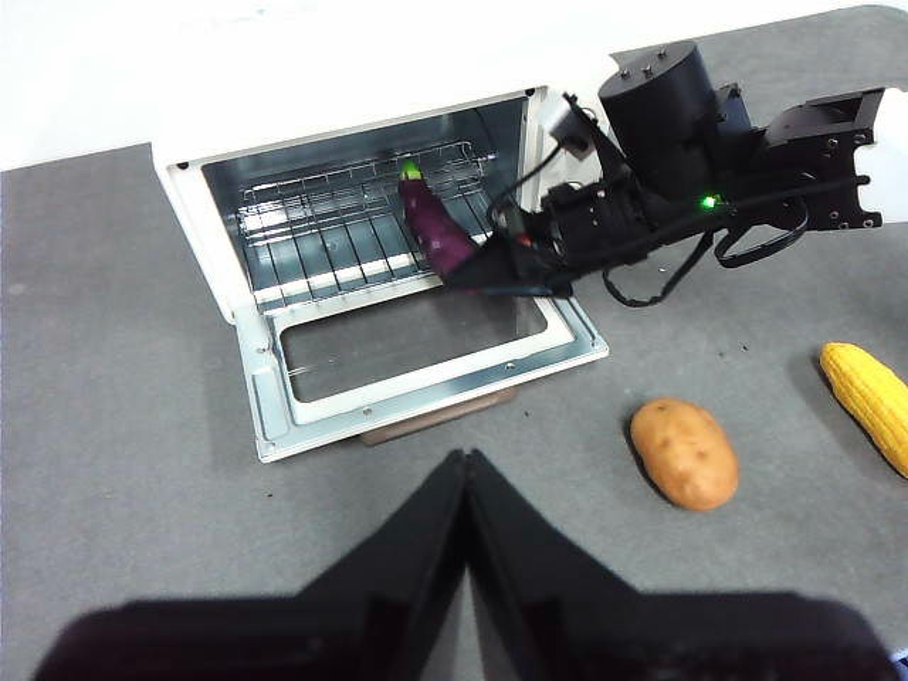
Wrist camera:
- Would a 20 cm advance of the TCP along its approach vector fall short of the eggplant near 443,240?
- yes
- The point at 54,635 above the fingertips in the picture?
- no
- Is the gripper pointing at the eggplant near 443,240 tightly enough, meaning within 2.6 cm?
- no
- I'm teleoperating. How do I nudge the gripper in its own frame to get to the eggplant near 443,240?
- 2.0 cm to the left, then 4.1 cm down, then 43.9 cm forward
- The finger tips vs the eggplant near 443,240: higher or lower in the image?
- lower
